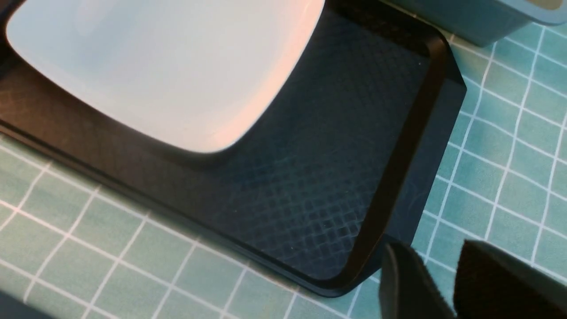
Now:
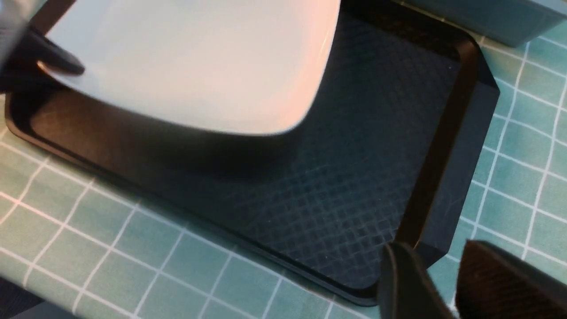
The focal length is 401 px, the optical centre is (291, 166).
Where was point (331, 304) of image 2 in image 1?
[295, 294]
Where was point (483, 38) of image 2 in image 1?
[452, 36]
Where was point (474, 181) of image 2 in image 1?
[438, 176]
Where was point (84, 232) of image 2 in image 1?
[39, 218]
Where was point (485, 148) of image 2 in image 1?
[450, 144]
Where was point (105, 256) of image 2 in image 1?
[61, 243]
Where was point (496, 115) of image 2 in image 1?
[462, 112]
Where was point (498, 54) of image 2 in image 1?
[466, 53]
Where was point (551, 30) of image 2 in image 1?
[517, 32]
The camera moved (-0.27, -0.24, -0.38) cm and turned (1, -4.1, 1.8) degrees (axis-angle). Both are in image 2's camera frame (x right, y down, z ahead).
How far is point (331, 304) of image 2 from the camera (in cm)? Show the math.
Same point in image 1: (295, 294)
Lens distortion: small
Without the rotation = (295, 294) rotated by (-1, 4.1, -1.8) degrees = (328, 302)
Shift in x = 328 − 331 = -3 px, too small to triangulate
Depth by eye ≈ 34.5 cm
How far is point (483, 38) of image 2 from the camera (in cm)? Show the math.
Same point in image 1: (452, 36)
Lens distortion: small
Without the rotation = (452, 36) rotated by (-1, 4.1, -1.8) degrees = (481, 34)
Shift in y = 34 − 38 = -4 px, too small to triangulate
Depth by eye ≈ 44.3 cm
